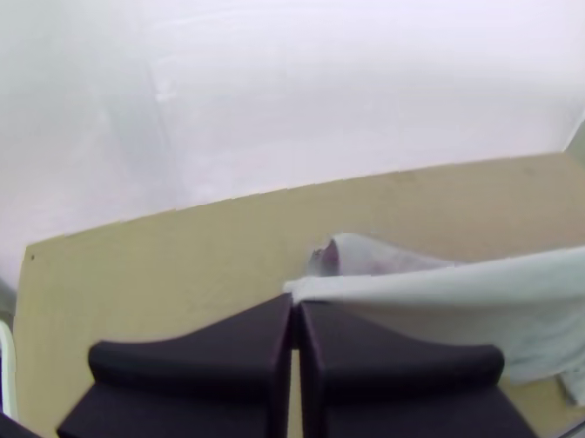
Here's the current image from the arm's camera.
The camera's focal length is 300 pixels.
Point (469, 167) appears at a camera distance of 45.2 centimetres.
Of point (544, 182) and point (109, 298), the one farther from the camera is point (544, 182).
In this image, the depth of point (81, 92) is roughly 31.5 centimetres.
